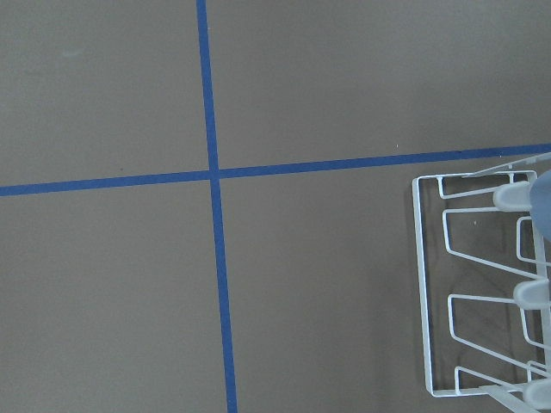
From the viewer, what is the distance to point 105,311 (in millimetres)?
417

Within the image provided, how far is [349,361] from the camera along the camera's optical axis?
0.421 metres

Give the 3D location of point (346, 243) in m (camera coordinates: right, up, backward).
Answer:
(0.076, -0.038, -0.428)

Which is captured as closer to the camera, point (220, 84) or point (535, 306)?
point (535, 306)

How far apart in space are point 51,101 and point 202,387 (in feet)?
1.130

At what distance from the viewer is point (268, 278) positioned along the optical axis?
0.424 metres

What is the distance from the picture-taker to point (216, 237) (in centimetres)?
42.5

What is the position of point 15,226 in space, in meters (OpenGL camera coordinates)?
(-0.274, -0.020, -0.420)

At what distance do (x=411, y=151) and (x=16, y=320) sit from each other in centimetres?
45.6

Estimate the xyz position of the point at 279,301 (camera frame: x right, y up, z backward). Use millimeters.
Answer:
(4, -99, -423)

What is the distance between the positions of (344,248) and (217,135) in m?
0.183

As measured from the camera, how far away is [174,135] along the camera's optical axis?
43.0cm

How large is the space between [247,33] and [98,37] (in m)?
0.162

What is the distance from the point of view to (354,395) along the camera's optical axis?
1.375ft

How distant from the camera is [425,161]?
1.431 feet

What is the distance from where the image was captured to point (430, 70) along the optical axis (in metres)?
0.442

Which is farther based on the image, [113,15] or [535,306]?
[113,15]

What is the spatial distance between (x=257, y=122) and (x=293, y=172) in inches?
2.62

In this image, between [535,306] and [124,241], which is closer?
[535,306]

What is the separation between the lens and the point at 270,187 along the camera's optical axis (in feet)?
1.409

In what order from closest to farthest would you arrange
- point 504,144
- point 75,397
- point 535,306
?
point 535,306
point 75,397
point 504,144

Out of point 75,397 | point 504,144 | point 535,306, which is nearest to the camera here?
point 535,306

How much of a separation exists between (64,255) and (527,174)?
1.656 feet
